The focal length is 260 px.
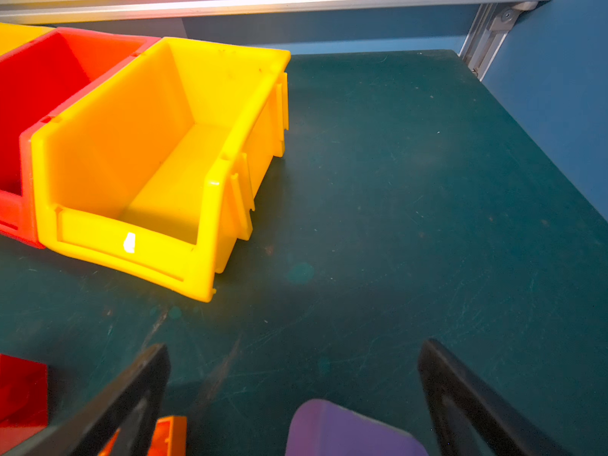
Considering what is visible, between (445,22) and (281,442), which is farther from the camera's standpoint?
(445,22)

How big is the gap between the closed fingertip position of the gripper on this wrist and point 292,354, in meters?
0.063

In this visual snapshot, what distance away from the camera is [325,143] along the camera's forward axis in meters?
0.257

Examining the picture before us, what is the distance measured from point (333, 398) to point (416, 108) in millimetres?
285

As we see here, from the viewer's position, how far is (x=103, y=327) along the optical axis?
0.157m

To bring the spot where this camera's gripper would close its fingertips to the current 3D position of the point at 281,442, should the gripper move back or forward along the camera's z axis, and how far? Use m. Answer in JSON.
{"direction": "forward", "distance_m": 0.037}

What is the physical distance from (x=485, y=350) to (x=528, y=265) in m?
0.074

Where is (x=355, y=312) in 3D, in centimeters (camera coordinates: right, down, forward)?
(3.2, 5.0, 17.0)

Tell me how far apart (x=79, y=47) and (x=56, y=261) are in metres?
0.191

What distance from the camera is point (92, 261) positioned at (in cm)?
14.8

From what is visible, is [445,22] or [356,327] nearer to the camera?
[356,327]

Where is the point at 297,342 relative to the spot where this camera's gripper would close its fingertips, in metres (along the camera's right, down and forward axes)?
(0.004, 0.020, 0.062)

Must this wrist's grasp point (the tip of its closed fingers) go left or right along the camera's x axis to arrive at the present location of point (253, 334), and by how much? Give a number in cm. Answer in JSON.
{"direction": "left", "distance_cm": 2.3}

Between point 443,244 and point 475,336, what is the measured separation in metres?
0.061

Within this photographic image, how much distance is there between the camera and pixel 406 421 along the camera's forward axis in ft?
0.464

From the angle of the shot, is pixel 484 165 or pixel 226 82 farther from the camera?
pixel 484 165

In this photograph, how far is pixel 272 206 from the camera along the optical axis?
0.211 meters

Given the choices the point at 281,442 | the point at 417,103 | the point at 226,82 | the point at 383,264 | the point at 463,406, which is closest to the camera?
the point at 463,406

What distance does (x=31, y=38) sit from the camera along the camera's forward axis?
9.29 inches

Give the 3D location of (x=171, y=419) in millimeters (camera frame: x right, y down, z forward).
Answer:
(-60, 81, 116)

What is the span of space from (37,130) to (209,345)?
155 millimetres

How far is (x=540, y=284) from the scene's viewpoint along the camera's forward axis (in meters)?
0.188

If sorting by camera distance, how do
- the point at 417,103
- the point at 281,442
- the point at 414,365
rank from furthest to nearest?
the point at 417,103 > the point at 414,365 > the point at 281,442

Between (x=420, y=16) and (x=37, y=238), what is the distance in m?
0.468

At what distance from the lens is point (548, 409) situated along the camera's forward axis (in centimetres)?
15.0

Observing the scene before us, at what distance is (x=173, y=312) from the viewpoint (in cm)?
16.4

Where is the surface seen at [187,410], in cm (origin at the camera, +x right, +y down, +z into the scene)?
(-6.3, 9.0, 13.7)
